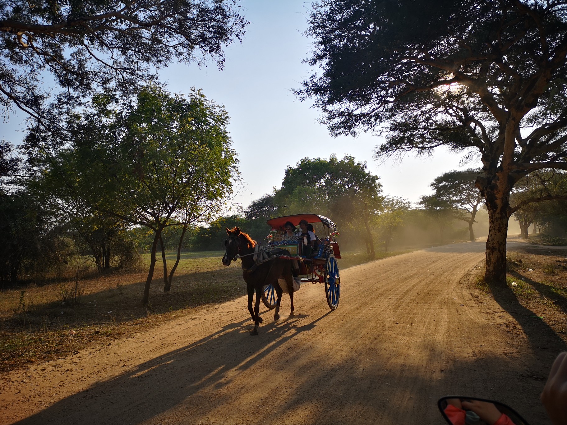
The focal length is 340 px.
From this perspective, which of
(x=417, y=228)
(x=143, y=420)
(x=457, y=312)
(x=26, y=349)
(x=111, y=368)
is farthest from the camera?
(x=417, y=228)

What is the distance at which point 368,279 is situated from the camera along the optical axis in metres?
14.4

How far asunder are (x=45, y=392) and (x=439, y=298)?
967 centimetres

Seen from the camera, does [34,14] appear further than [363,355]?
Yes

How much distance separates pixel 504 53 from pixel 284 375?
10.1 metres

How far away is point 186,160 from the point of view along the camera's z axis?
11.3m

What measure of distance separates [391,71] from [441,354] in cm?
780

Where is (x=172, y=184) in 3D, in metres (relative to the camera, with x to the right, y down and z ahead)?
(-3.69, -0.93, 11.23)

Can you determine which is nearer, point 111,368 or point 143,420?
point 143,420

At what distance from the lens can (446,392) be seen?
4.21 m

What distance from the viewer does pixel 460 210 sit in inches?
2120

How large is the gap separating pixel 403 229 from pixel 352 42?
194ft

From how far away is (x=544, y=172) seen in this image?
21891mm

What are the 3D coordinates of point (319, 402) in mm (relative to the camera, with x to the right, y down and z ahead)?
(433, 2287, 4090)

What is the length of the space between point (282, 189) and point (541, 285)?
30582 mm

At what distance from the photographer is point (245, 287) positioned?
14586mm

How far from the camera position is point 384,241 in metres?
51.0

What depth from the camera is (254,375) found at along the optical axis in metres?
4.96

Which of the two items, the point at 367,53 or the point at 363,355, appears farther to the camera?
the point at 367,53

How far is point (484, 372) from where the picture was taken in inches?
188

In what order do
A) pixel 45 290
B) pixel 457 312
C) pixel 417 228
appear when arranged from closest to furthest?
pixel 457 312 → pixel 45 290 → pixel 417 228

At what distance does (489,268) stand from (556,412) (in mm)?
12169

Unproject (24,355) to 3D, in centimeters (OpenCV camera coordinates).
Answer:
(-479, 264, 627)
